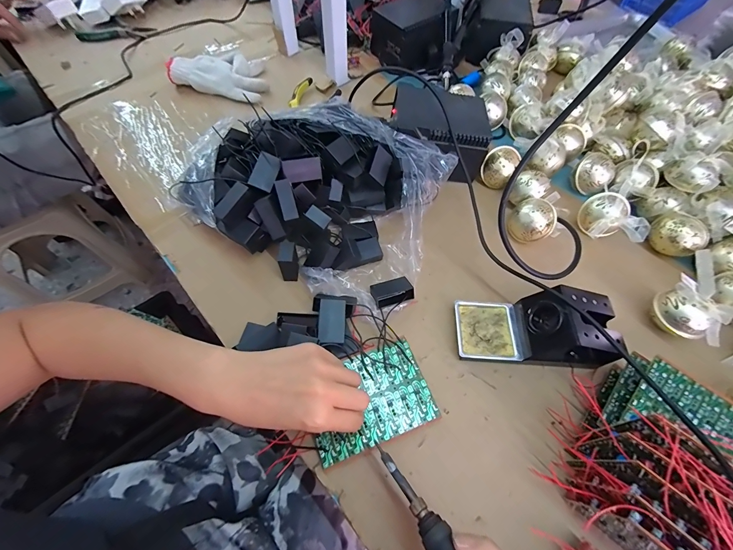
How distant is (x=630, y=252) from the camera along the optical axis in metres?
0.43

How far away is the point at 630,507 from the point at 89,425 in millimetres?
949

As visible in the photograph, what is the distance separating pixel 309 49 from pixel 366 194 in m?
0.48

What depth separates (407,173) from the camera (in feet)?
1.36

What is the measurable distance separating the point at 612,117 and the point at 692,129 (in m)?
0.10

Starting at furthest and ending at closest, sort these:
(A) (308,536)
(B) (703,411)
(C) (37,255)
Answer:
(C) (37,255)
(A) (308,536)
(B) (703,411)

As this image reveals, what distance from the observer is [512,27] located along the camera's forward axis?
603 mm

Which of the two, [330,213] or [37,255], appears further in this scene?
[37,255]

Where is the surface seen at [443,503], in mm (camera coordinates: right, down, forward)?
(73, 217, 300)

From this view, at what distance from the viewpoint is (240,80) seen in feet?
1.93

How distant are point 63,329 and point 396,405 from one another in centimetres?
31.8

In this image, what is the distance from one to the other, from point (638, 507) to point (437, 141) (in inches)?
16.96

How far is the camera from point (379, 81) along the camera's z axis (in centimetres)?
61.5

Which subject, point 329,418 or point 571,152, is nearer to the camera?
point 329,418

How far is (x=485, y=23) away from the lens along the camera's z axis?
62.1 cm

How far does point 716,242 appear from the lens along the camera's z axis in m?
0.42

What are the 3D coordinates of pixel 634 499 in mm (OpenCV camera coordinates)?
(197, 165, 232)

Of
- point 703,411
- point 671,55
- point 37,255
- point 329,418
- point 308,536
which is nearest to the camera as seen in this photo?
point 329,418

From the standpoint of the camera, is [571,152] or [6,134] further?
[6,134]

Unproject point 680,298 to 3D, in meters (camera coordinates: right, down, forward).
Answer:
(0.363, 0.028, 0.365)

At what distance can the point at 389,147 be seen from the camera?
448 mm

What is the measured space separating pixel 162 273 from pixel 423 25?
1.18 metres

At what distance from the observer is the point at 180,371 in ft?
0.89
